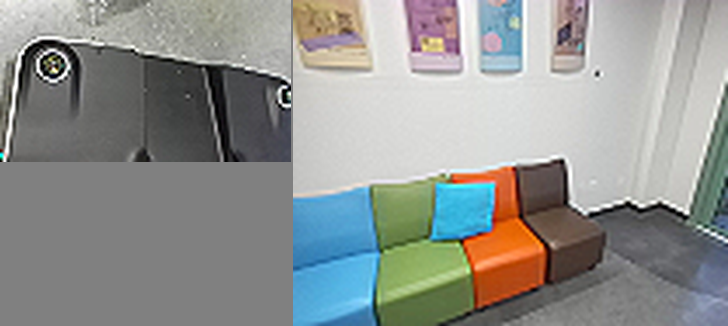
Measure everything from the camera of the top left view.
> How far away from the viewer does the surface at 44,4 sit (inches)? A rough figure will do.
roughly 31 inches
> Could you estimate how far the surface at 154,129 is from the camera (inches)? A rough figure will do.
roughly 21 inches
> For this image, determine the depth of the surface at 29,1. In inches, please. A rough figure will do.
roughly 30 inches
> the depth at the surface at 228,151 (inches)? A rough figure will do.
roughly 23 inches
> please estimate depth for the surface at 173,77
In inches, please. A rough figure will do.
roughly 24 inches
